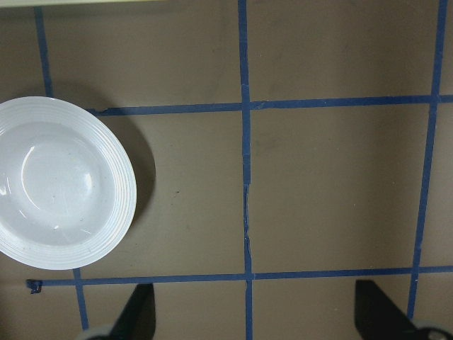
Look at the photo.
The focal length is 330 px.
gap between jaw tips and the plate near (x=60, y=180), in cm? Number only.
36.0
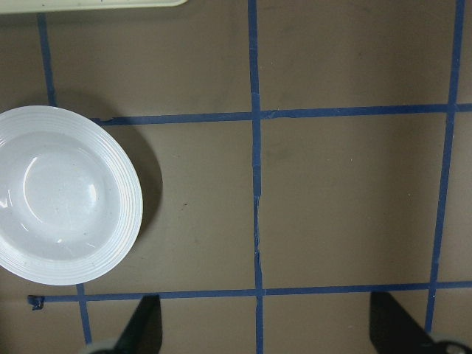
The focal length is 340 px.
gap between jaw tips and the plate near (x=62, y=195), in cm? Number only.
36.3
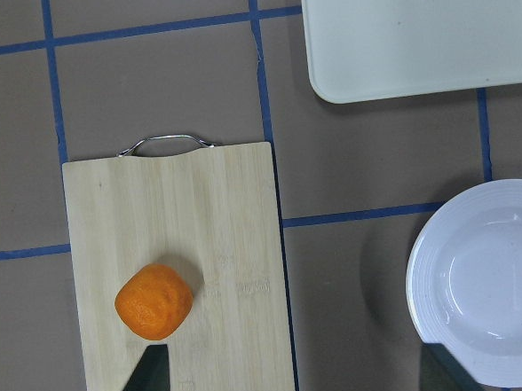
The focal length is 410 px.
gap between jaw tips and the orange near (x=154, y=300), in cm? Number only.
28.0
